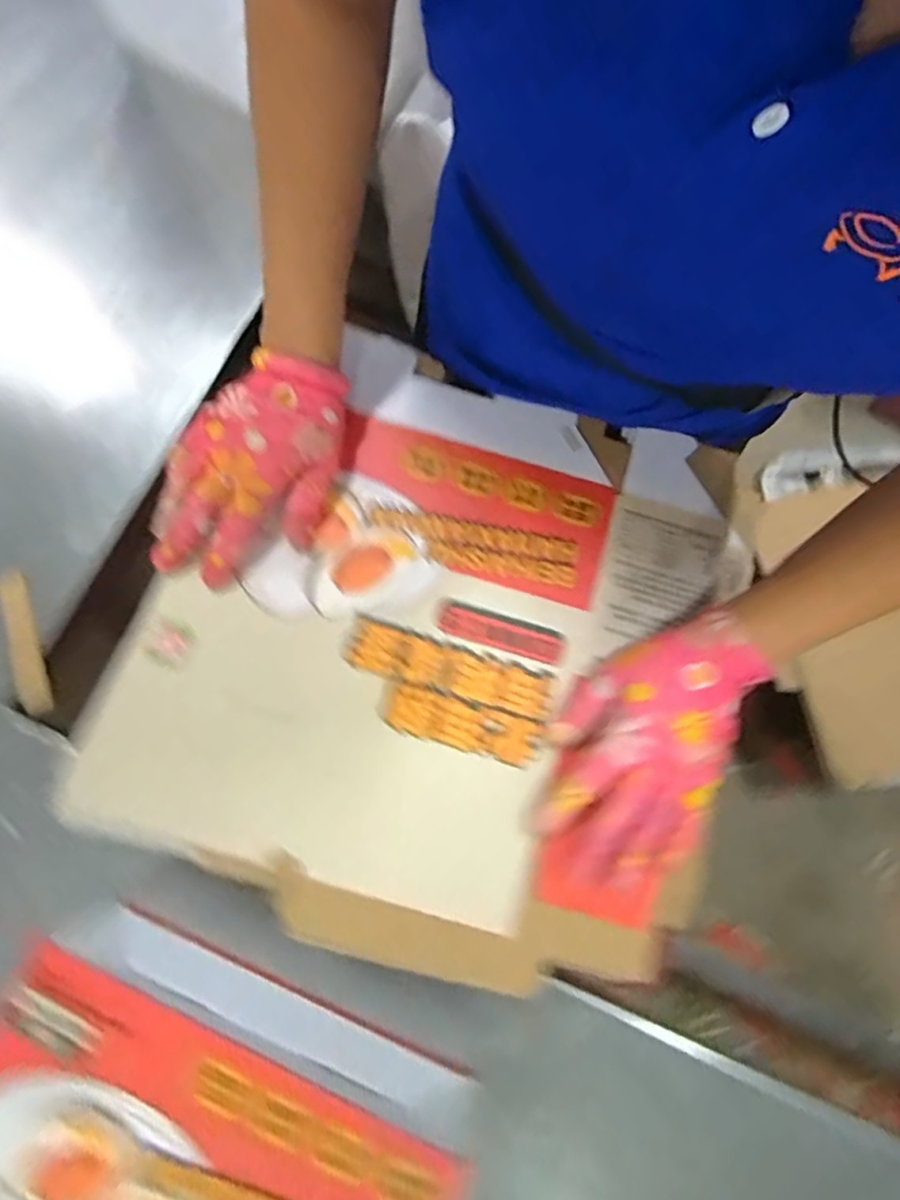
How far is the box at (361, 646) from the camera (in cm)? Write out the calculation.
Endpoints: (101, 679), (697, 883)
True span ≈ 42.1 cm
Apparent span = √((697 − 101)² + (883 − 679)²) = 630 px
Focal length ≈ 630 px
Distance from the camera = focal length × true span ÷ apparent span = 630 × 42.1 ÷ 630 = 42.1 cm
